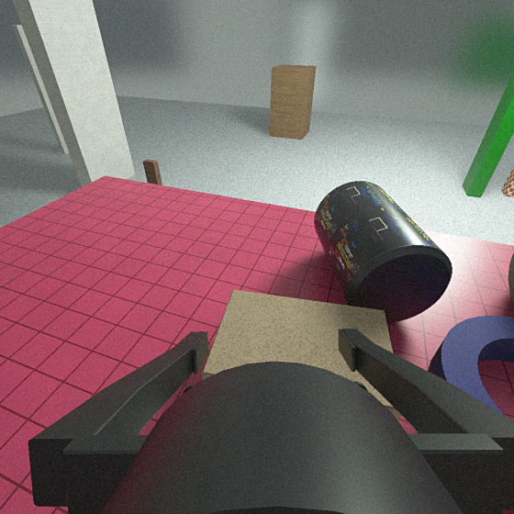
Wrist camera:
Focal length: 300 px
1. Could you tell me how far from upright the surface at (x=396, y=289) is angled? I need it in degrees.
around 0°
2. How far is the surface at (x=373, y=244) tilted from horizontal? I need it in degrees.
around 36°
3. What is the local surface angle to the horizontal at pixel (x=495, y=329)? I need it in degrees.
around 0°
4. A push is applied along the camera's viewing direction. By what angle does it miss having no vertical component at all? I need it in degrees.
around 37°
